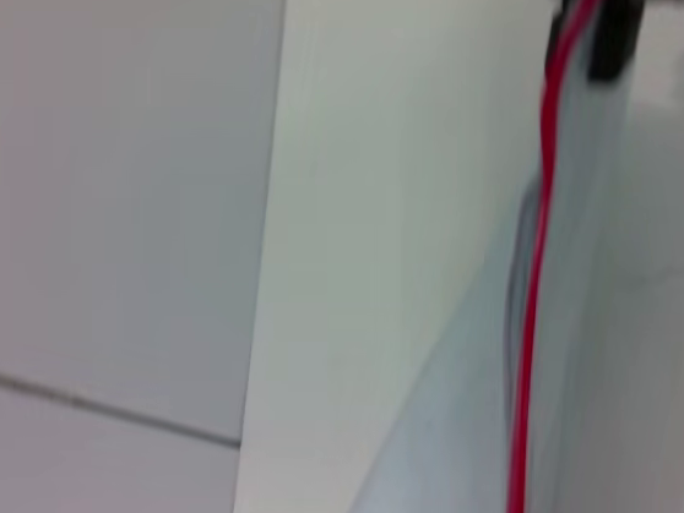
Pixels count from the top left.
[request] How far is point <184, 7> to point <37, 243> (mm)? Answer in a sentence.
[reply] Taking depth into account, point <184, 7> and point <37, 243> are 186 millimetres apart.
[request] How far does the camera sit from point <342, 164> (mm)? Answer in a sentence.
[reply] The estimated depth of point <342, 164> from the camera is 448 millimetres.
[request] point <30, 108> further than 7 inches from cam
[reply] Yes.
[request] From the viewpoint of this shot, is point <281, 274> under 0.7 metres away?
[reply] Yes.
